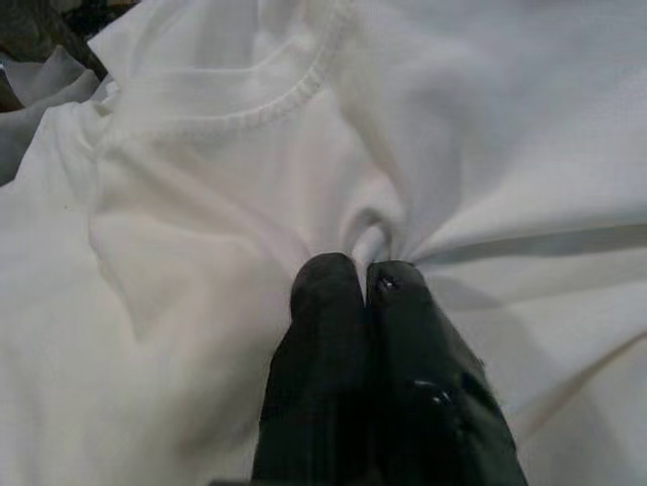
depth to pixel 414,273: 0.082 metres
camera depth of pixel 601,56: 0.091 metres
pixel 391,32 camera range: 0.097 metres
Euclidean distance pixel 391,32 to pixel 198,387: 0.089 metres
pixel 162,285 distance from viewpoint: 0.096 metres
